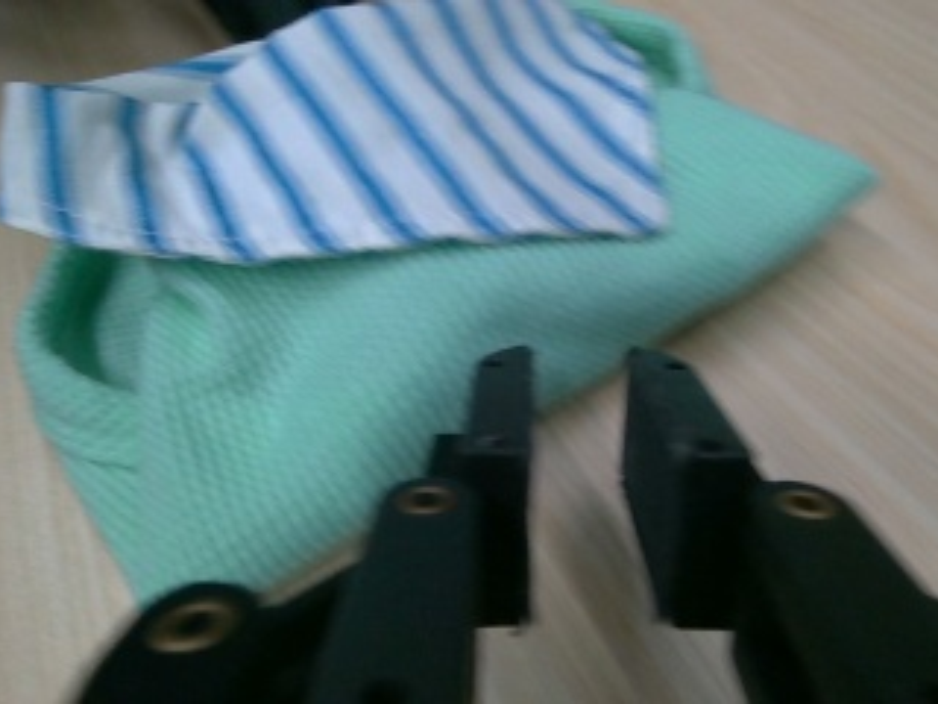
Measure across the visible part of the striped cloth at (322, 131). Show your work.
True size ≈ 13.3 cm
Edge pixels: (0, 153), (653, 109)
Size in pixels = sqrt((653 - 0)^2 + (153 - 109)^2) = 654 px
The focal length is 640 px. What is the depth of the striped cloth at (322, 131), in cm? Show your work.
Distance from the camera = focal length * true size / size in pixels = 640 * 13.3 / 654 = 13.0 cm
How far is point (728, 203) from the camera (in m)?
0.135
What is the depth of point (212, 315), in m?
0.112
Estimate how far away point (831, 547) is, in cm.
5.9
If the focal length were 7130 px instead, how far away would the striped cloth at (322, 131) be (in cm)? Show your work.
Distance from the camera = focal length * true size / size in pixels = 7130 * 13.3 / 654 = 145.0 cm
